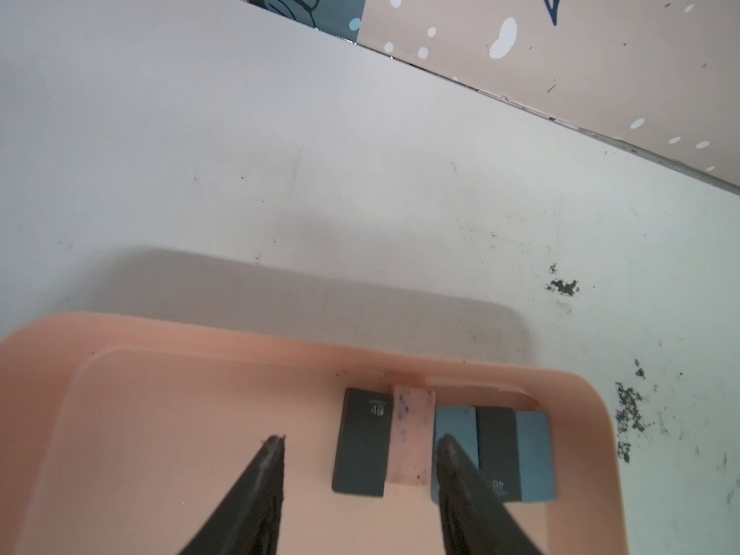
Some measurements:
**What's the left/right, up/down, in/out move that gets the jaws onto the salmon-pink storage box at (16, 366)? Round it.**
13 cm left; 1 cm up; 2 cm forward

**After going 2 cm forward, am I still short of the black eraser? Write 1 for yes and 0 for no.**
1

